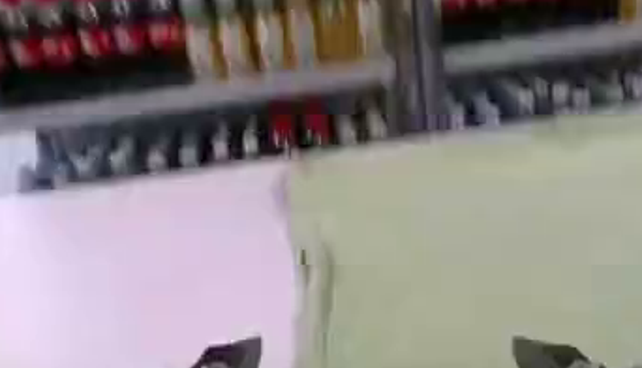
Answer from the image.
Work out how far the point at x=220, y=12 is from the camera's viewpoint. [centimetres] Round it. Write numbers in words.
One hundred seventeen centimetres
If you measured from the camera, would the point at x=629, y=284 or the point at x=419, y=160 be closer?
The point at x=629, y=284
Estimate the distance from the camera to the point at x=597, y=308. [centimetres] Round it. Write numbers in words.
Thirty-three centimetres
